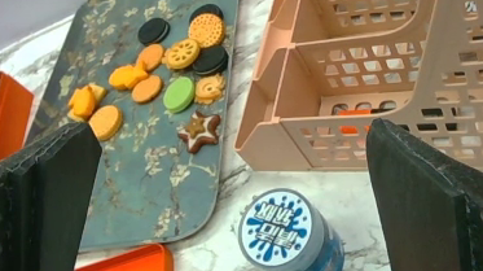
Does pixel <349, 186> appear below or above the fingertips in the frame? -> below
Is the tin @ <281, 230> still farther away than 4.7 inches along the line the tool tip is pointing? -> no
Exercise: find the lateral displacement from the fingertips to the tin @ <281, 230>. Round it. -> right: 3 centimetres
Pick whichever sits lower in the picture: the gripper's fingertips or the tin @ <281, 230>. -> the tin @ <281, 230>
